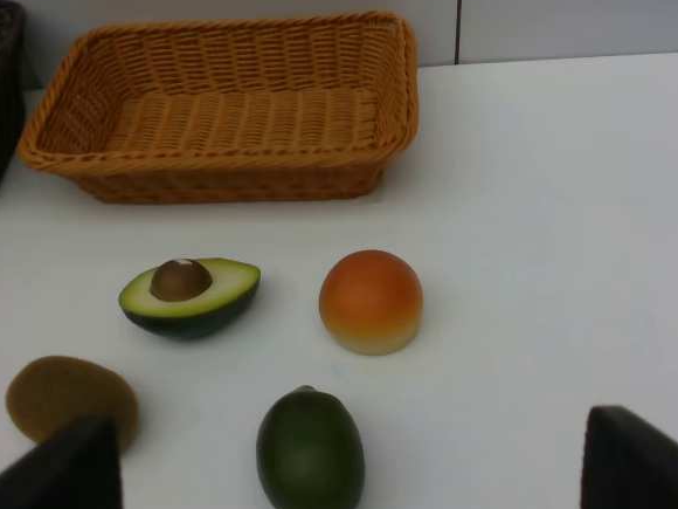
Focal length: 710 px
Point (x=242, y=214) nearer to the lens than point (x=380, y=446)?
Answer: No
Guess how far point (x=357, y=375) is from the lens. Use inches. Round it. Leave out the unit.
Answer: 18
Compute the depth of point (x=262, y=63) in camera coordinates. Use inches. Round it. Leave out the unit.
Answer: 26
Estimate depth: point (x=538, y=394). Use inches. Round it. Leave out the unit.
Answer: 17
distance camera point (x=365, y=270)
Use inches. Round it. Leave out the unit.
Answer: 17
